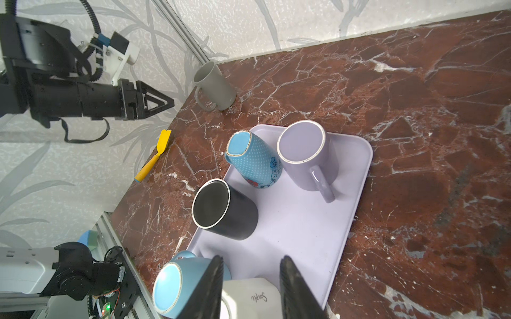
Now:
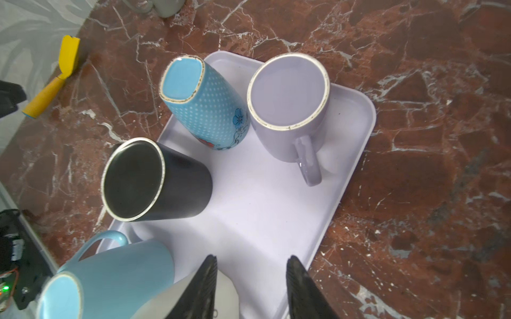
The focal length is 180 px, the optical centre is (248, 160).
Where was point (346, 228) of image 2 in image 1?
[366, 237]
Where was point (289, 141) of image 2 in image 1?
[306, 171]
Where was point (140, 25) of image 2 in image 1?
[207, 117]
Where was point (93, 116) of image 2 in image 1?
[175, 176]
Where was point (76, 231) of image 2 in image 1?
[160, 258]
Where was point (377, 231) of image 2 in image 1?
[392, 237]
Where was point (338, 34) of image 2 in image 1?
[338, 102]
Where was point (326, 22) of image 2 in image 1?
[329, 96]
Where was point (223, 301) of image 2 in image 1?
[270, 295]
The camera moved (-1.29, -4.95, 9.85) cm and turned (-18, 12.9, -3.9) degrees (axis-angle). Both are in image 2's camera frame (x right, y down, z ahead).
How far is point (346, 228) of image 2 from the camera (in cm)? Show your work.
Same point in image 1: (366, 237)
Lens distortion: small
Corrected for the turn = (366, 237) rotated by (18, -12.9, 3.9) degrees = (306, 177)
Disparity in y = 177 - 228 = -51 px
Pixels from centre = 177 - 160 = 17 px
Depth = (focal length * move down - pixels from centre * move ahead) / disparity = (180 * (-4.95) - 17 * 9.85) / (-51) = (-891 - 167.45) / (-51) = -1058.45 / (-51) = 20.8 cm
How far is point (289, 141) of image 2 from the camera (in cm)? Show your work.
Same point in image 1: (306, 171)
Lens distortion: small
Corrected for the turn = (306, 171) rotated by (18, -12.9, 3.9) degrees = (265, 117)
Disparity in x = 265 - 289 = -24 px
Pixels from centre = 265 - 248 = 17 px
Depth = (focal length * move right - pixels from centre * move ahead) / disparity = (180 * (-1.29) - 17 * 9.85) / (-24) = (-232.2 - 167.45) / (-24) = -399.65 / (-24) = 16.7 cm
